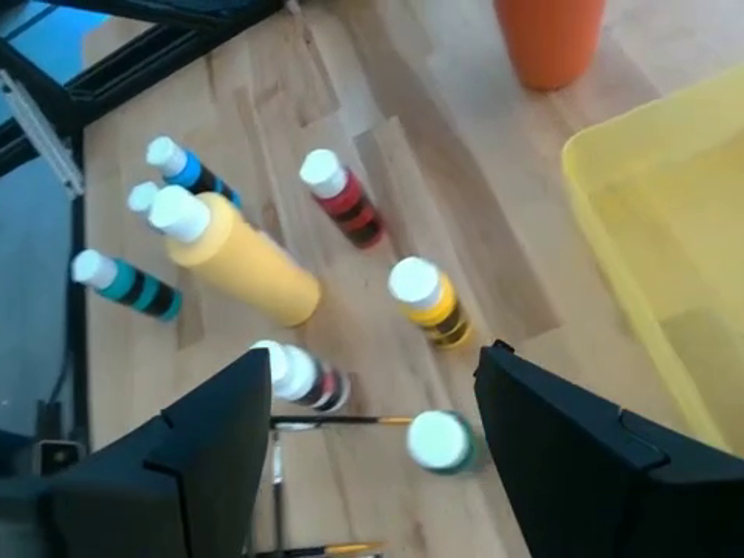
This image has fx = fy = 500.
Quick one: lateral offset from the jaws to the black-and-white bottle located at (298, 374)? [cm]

left 3.3 cm

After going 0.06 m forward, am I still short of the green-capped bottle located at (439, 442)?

yes

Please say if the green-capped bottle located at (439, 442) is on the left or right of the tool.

right

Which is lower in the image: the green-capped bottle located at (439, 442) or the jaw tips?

the green-capped bottle located at (439, 442)

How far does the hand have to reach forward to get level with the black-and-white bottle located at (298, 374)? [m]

approximately 0.174 m

